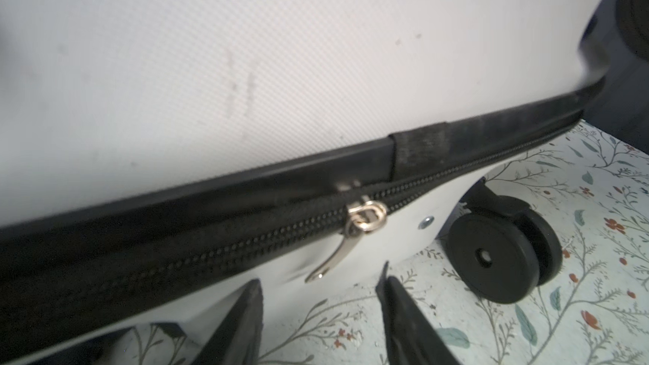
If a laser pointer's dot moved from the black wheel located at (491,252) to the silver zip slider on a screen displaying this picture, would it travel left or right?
Left
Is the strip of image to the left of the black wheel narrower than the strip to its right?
No
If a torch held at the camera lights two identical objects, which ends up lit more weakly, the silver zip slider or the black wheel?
The black wheel
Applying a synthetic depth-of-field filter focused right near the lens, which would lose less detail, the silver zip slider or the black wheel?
The silver zip slider
